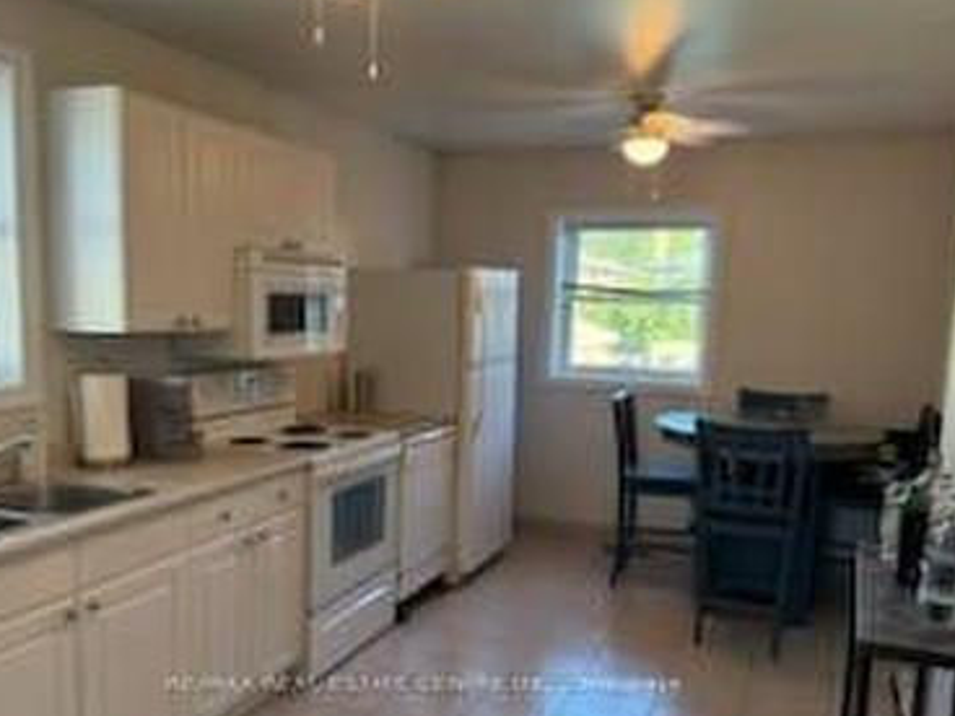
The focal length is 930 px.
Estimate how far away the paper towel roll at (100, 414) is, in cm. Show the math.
Endpoints: (101, 372), (106, 466)
True span ≈ 31.2 cm
Span in the image = √((106 − 101)² + (466 − 372)²) = 94 px
Distance from the camera = focal length × true span / span in the image = 930 × 31.2 / 94 = 308.7 cm
